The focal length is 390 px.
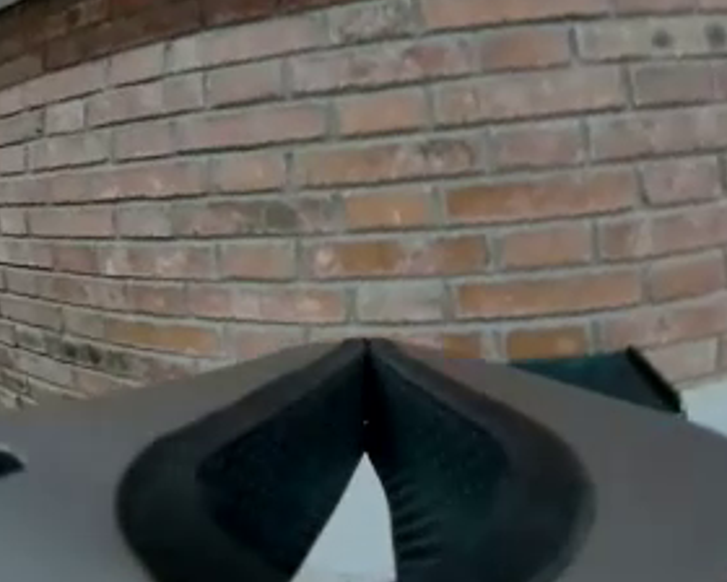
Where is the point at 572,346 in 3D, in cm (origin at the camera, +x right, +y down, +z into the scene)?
(25.9, 8.2, 48.3)

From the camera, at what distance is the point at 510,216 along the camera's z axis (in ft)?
1.465

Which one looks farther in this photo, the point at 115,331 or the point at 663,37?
the point at 115,331

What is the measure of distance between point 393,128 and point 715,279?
46.6 centimetres

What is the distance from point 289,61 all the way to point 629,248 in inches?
19.34

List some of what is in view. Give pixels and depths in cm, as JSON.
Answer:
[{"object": "brick wall", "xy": [569, 164], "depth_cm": 41.4}]

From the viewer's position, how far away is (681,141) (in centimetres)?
37.7

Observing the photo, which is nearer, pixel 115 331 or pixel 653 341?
pixel 653 341

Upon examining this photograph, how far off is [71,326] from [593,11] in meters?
0.961

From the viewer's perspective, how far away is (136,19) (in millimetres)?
455

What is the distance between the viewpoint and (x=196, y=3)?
43.0 centimetres

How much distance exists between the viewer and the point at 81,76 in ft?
1.660

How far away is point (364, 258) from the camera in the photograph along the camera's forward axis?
497 millimetres

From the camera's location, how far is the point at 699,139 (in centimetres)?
37.0

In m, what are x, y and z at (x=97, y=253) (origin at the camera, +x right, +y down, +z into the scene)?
(-0.440, -0.036, 0.593)

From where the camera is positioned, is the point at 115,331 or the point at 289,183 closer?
the point at 289,183

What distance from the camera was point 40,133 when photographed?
55.9cm

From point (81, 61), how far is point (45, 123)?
0.142 m
